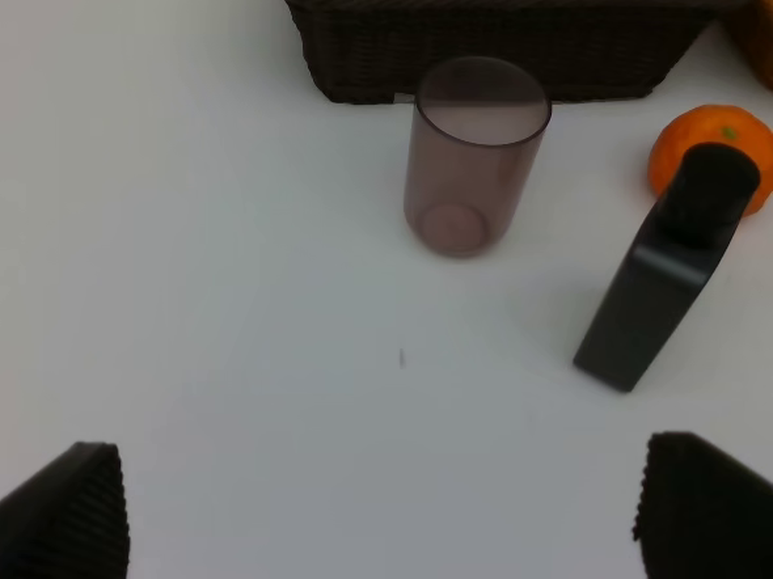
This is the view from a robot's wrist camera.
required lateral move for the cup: right
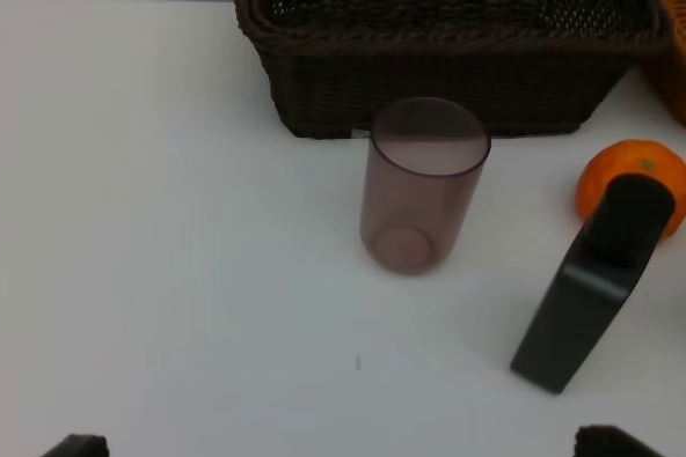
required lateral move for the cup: right
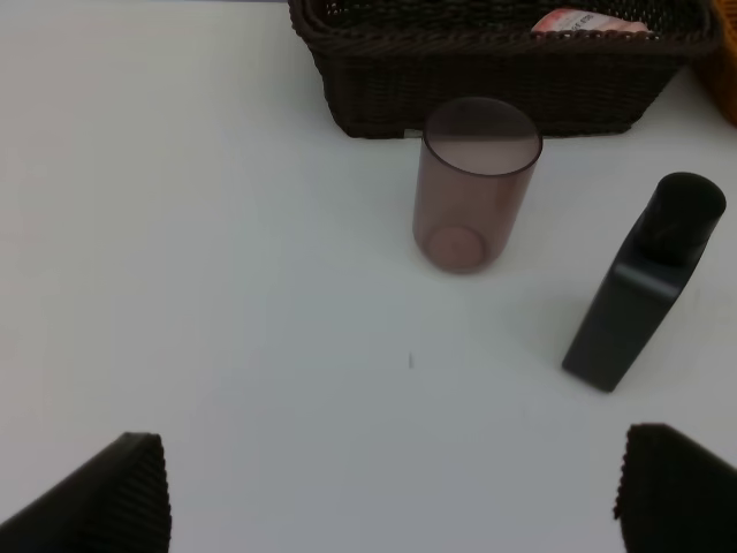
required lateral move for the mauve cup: right
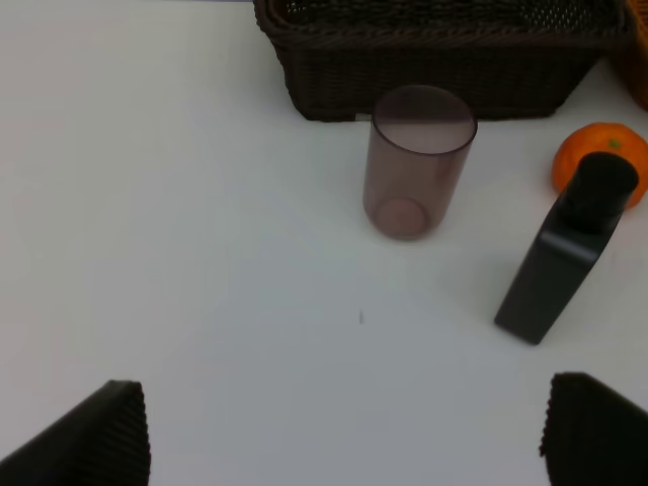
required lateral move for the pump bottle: right
